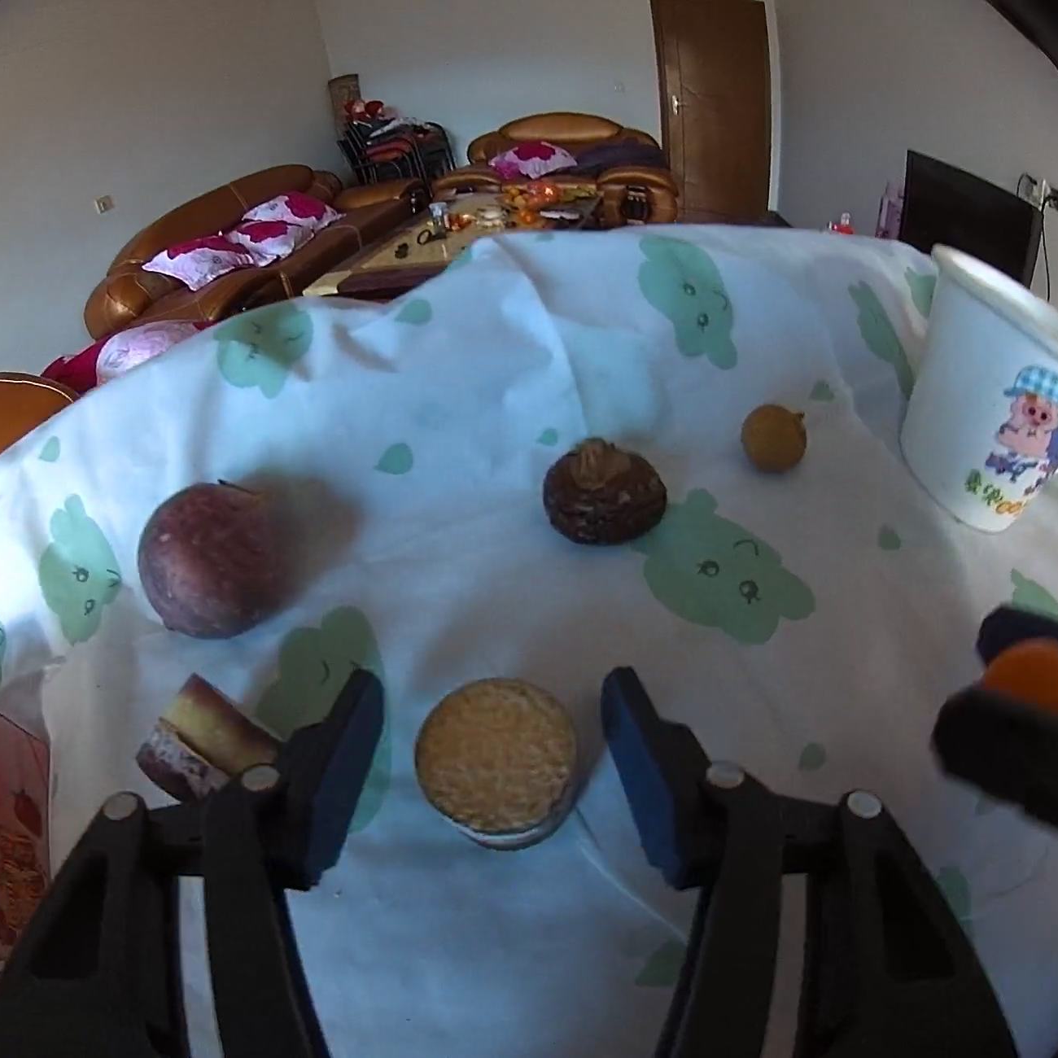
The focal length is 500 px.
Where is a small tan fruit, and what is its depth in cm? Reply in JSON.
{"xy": [773, 436], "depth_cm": 15.7}
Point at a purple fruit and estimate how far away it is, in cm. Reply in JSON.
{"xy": [216, 562], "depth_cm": 12.7}
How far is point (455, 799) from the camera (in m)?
0.088
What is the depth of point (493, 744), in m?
0.094
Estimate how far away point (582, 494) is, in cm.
14.8
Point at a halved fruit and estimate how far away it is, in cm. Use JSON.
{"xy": [496, 754], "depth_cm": 9.3}
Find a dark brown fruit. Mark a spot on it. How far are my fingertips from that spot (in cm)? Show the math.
Where the fingertips would meet: pixel (489, 686), depth ≈ 13.1 cm
Dark brown fruit: pixel (604, 497), depth ≈ 14.5 cm
Forward = object depth − fingertip depth = 14.5 − 13.1 = 1.4 cm
Right of the fingertips ≈ 3.4 cm
Down from the fingertips ≈ -5.2 cm
Total distance = √(forward² + right² + down²) = √(1.4² + 3.4² + (-5.2)²) = 6.4 cm
